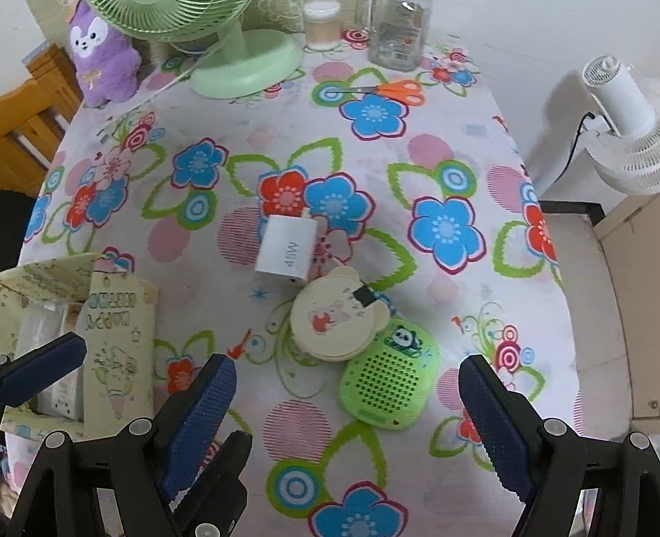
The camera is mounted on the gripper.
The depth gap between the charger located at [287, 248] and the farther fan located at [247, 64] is 111 mm.
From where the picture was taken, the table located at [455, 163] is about 338 mm away.
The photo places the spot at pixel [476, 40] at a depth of 463 mm.
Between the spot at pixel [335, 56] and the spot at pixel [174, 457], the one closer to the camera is the spot at pixel [174, 457].
